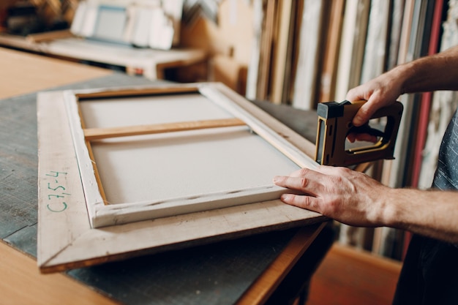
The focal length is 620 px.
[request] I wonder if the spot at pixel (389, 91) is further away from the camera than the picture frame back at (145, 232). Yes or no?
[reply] Yes
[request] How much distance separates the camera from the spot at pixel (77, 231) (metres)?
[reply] 0.920 metres from the camera.
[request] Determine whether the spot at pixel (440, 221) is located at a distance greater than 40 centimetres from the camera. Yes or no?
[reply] Yes
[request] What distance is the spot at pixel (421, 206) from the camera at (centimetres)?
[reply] 98.3 centimetres from the camera.
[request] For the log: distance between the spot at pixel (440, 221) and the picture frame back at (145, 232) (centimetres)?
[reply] 45.6 centimetres or so.
